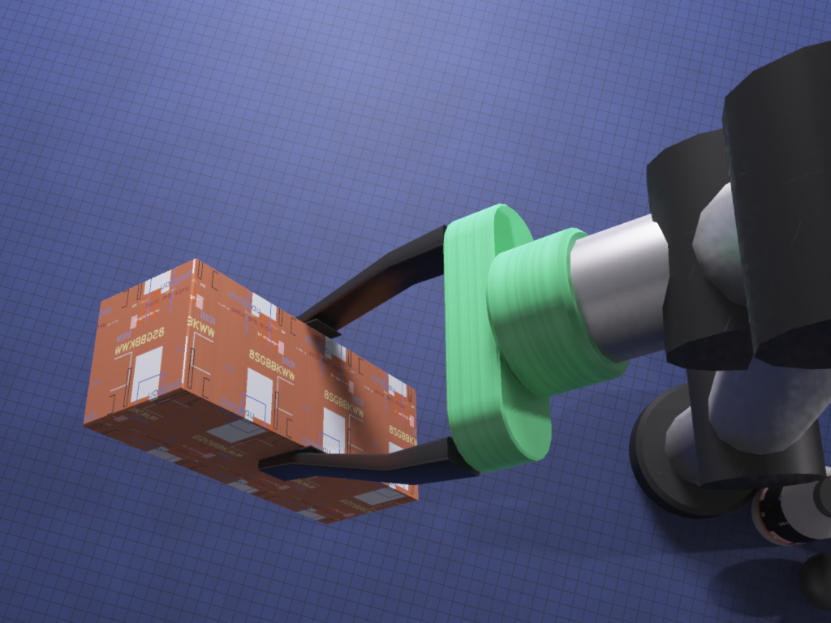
Query: Quick one: depth of the box seen at (243, 392)?
Options: 529 mm | 5226 mm | 2436 mm | 1135 mm
Result: 529 mm
Query: Estimate how far from the lens the spot at (764, 353) is.
Options: 178 mm | 661 mm | 343 mm | 92 mm
Result: 343 mm
Query: Guess how far the spot at (153, 408) is from the lens.
Options: 311 mm | 188 mm | 845 mm | 512 mm
Result: 512 mm
Query: Between the spot at (325, 152) and the spot at (810, 106), which is at greater depth?
Options: the spot at (325, 152) | the spot at (810, 106)
Result: the spot at (325, 152)
Query: Looking at this photo, is the spot at (798, 79) or the spot at (808, 573) farther from where the picture was taken?
Options: the spot at (798, 79) | the spot at (808, 573)
Result: the spot at (808, 573)
Query: Need depth of the spot at (798, 82) from the camera.
Options: 325 mm | 172 mm
Result: 325 mm
